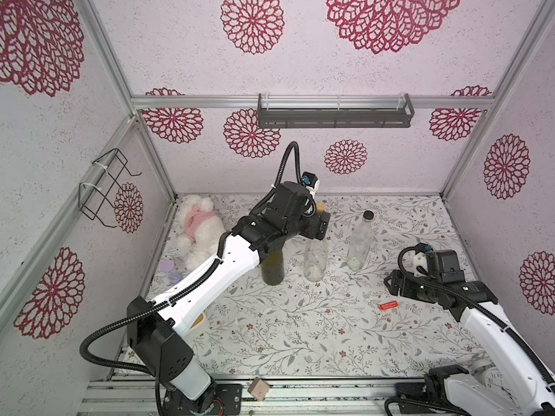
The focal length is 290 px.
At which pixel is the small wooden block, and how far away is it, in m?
(259, 389), 0.754 m
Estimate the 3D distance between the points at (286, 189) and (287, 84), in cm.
53.0
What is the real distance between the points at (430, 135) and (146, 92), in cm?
99.9
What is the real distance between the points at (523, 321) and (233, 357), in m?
0.867
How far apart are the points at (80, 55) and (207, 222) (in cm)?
56.9
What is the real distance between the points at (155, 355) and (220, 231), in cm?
58.3
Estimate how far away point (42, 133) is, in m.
0.634
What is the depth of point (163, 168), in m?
1.155
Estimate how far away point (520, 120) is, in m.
0.869
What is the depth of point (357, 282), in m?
0.976
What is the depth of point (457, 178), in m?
1.185
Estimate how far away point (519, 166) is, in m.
0.883
